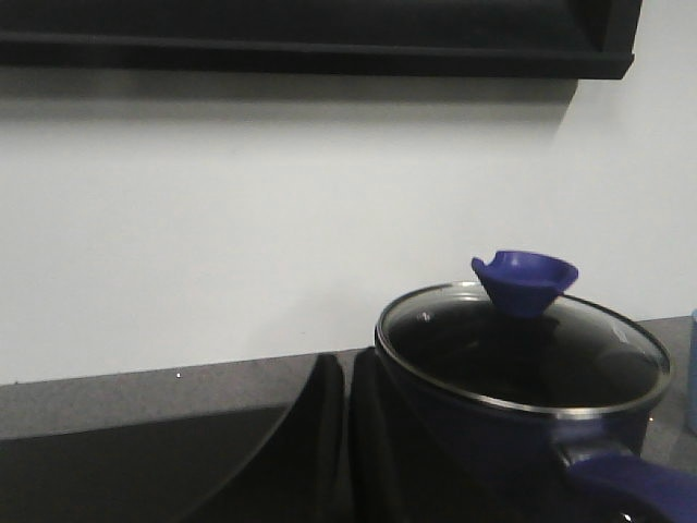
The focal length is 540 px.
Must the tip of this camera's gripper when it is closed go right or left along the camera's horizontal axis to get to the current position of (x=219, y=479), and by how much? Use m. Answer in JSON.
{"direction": "left", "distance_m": 0.100}

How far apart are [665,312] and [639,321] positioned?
0.041m

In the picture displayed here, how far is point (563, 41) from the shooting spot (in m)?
0.510

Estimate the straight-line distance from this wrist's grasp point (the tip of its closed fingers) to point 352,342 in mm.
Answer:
508

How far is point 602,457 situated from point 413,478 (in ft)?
0.713

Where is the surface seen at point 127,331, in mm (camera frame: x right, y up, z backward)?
(-224, -93, -548)

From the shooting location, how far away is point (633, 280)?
68.6 cm

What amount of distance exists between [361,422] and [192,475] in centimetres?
39.1

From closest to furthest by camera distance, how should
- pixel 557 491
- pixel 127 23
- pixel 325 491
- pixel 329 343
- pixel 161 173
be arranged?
pixel 325 491 → pixel 557 491 → pixel 127 23 → pixel 161 173 → pixel 329 343

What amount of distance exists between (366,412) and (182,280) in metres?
0.489

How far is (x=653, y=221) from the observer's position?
26.21 inches

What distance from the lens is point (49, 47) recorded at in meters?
0.397

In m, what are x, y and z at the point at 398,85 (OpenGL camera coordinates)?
(0.049, 0.155, -0.539)

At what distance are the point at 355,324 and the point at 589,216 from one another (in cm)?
30.5

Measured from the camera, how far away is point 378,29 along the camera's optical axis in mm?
467

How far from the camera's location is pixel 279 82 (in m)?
0.510

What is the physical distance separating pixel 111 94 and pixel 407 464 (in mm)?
486

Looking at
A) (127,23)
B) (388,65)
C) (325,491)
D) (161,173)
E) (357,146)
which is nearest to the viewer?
(325,491)

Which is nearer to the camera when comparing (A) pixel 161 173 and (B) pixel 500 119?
(A) pixel 161 173

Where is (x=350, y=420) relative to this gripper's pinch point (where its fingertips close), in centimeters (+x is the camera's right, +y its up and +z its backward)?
(0.1, 0.1, 2.0)

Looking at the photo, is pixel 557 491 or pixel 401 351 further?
pixel 401 351

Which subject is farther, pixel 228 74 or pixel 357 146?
pixel 357 146

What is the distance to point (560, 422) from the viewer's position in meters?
0.253

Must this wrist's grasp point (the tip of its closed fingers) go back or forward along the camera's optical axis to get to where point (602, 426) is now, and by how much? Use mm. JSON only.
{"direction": "forward", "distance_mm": 140}

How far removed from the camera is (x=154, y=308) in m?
0.547

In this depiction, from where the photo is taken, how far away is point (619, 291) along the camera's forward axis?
687 millimetres

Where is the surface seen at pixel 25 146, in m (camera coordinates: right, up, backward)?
(-0.282, 0.081, -0.473)
